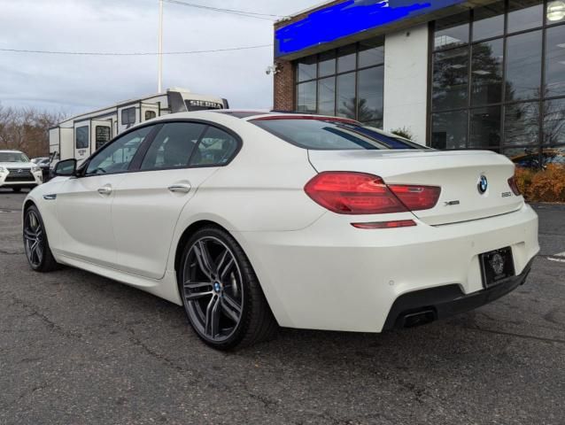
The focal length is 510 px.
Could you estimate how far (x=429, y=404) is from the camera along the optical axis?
7.54ft

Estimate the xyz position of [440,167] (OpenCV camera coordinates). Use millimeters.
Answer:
(782, -221, 2506)

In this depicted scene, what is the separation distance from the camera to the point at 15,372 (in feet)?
8.73

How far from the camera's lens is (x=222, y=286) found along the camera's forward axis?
9.48 ft

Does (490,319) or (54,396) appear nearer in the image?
(54,396)

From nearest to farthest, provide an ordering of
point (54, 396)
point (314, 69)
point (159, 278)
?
point (54, 396) < point (159, 278) < point (314, 69)

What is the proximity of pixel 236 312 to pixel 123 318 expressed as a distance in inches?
45.4

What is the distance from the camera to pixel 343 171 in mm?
2428

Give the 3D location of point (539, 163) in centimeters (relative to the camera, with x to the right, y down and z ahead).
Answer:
(671, -128, 1320)

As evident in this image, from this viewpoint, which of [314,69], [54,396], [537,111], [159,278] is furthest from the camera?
[314,69]

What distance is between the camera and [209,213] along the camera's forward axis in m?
2.84

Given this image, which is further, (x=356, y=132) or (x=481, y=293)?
(x=356, y=132)

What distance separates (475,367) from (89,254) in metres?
2.95

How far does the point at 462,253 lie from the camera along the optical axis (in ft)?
8.01

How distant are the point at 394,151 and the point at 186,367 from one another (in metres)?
1.65

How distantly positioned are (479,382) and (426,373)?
26 centimetres

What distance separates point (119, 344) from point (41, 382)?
545 mm

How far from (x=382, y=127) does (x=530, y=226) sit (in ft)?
47.1

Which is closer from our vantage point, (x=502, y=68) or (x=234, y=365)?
(x=234, y=365)

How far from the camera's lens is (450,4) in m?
13.7

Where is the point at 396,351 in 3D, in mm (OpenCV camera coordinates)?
(655, 802, 2912)

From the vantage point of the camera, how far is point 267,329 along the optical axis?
274cm

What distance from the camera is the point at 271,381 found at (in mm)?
2541
